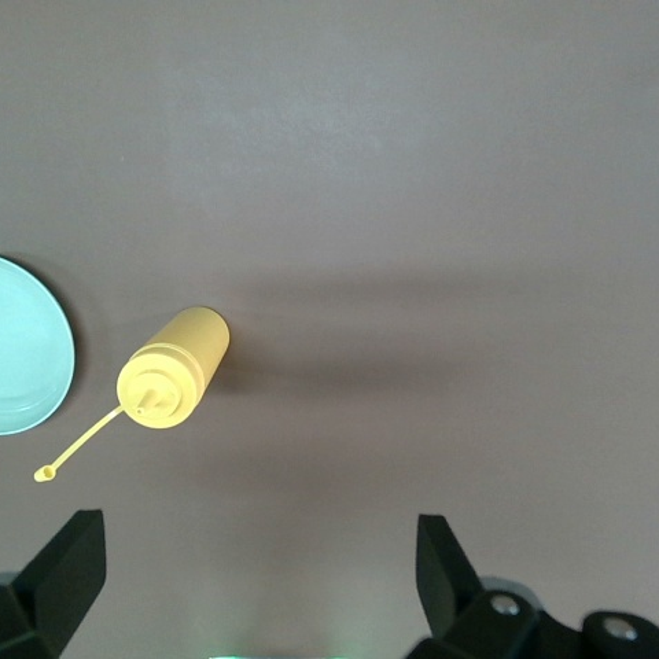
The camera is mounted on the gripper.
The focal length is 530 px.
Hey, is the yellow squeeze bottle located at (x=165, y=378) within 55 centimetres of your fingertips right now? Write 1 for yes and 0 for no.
1
